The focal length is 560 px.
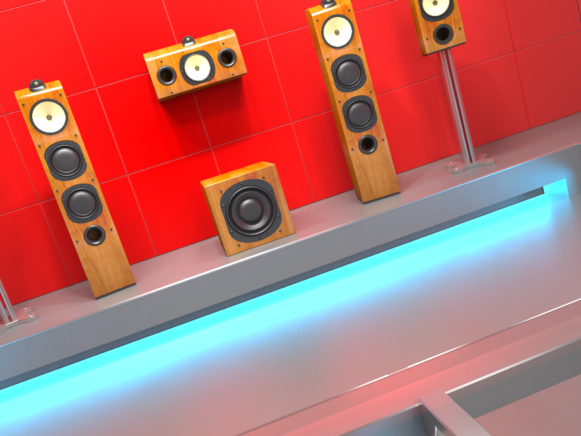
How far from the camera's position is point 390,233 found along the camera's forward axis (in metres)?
2.70

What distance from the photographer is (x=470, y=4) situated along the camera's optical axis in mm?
3460

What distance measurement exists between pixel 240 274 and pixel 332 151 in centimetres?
117

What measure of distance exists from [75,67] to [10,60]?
1.07 feet

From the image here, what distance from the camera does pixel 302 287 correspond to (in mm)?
2744

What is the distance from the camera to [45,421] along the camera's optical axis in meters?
2.11

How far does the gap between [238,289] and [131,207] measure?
0.99 meters

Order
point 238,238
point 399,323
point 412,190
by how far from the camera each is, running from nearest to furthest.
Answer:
point 399,323 < point 238,238 < point 412,190

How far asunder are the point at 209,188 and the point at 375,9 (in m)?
1.56

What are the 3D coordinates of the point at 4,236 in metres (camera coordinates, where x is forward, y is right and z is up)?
(3.06, -1.58, -0.10)

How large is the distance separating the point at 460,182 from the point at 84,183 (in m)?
1.82

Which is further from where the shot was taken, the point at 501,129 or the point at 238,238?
the point at 501,129

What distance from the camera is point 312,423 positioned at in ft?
1.09

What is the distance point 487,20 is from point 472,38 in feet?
0.48

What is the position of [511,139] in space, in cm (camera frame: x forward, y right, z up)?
(351, 138, 49)

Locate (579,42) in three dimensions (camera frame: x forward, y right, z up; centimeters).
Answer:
(366, 186, 113)

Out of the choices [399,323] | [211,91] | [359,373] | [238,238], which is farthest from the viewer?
[211,91]

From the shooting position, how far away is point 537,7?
11.7 feet

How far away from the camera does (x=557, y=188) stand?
2947 mm

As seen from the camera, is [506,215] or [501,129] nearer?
[506,215]

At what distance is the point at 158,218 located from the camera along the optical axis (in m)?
3.23

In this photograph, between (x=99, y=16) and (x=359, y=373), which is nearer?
(x=359, y=373)

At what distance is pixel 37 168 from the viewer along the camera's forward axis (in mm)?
3053
